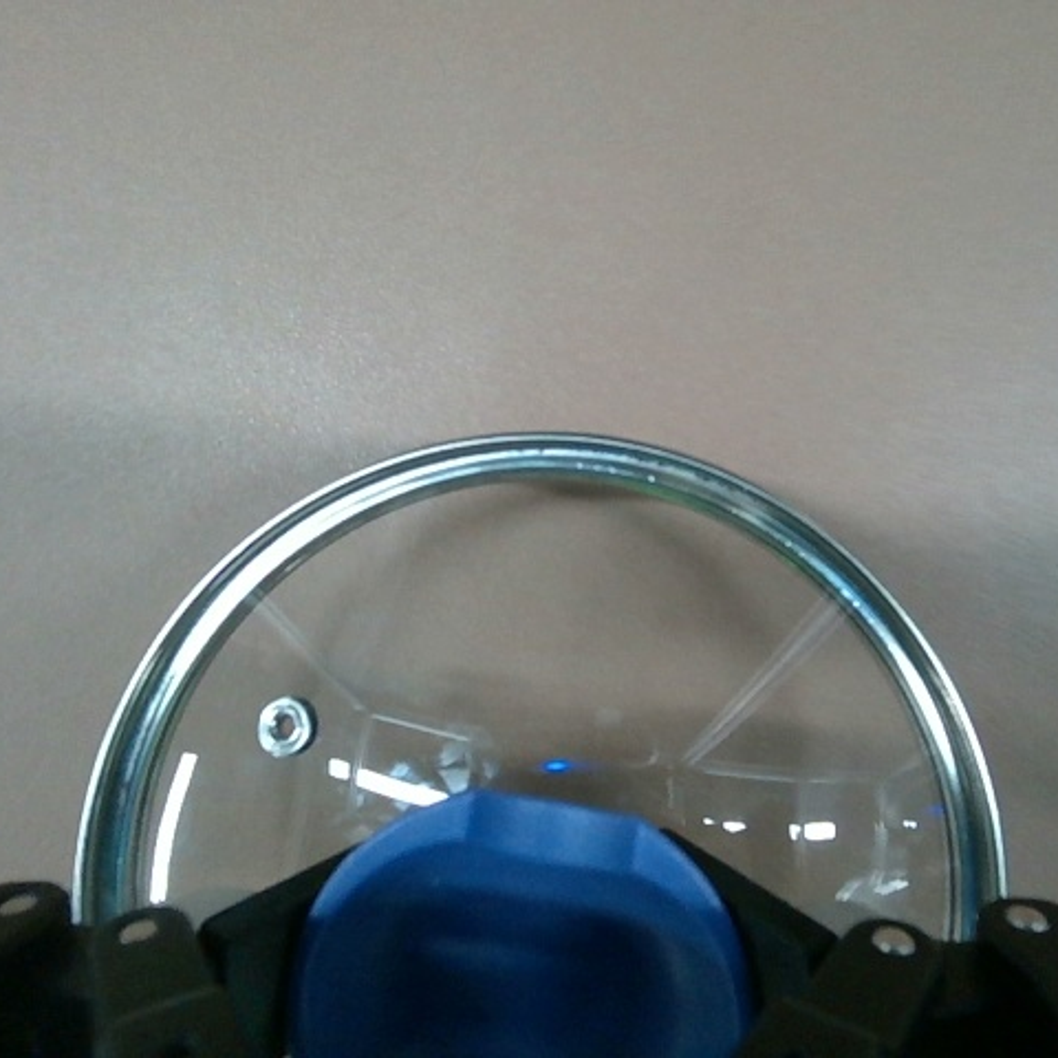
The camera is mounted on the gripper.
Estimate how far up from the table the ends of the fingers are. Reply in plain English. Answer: The fingertips are 4.5 centimeters off the table.
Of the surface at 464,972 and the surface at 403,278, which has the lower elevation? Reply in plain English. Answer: Of the surface at 464,972 and the surface at 403,278, the surface at 403,278 is lower.
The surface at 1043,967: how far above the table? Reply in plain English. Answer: Relative to the table, the height of the surface at 1043,967 is 11.3 centimeters.
